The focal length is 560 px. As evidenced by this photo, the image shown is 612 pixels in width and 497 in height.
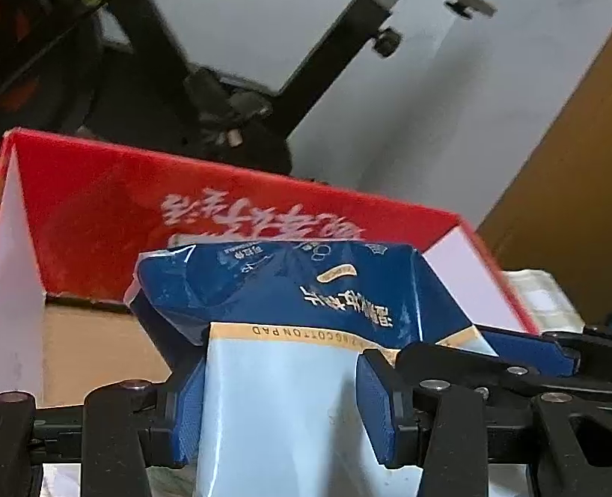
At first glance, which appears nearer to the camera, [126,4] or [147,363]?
[147,363]

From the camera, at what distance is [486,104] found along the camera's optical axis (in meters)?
0.970

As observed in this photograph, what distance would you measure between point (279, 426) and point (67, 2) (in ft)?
2.868

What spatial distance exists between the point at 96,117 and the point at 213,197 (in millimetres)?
813

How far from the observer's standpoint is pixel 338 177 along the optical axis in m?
1.404

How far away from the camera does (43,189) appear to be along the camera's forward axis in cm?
27.7

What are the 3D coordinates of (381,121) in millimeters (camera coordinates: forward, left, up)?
(1305, -180, 301)

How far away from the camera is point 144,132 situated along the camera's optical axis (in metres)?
1.033

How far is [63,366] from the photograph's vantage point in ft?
1.003

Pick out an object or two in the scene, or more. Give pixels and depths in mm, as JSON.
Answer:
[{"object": "brown box floor", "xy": [99, 351], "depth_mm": 326}, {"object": "open red cardboard box", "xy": [114, 201], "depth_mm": 297}]

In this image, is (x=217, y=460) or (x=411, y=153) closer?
(x=217, y=460)

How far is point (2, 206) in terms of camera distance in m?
0.222

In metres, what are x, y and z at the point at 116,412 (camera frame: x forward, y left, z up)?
(0.089, 0.032, -0.028)

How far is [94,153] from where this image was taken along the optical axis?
0.273 m

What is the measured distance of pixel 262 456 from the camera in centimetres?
13.4

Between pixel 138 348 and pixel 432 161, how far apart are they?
879 millimetres

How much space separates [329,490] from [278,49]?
1152mm

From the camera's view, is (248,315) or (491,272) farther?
(491,272)
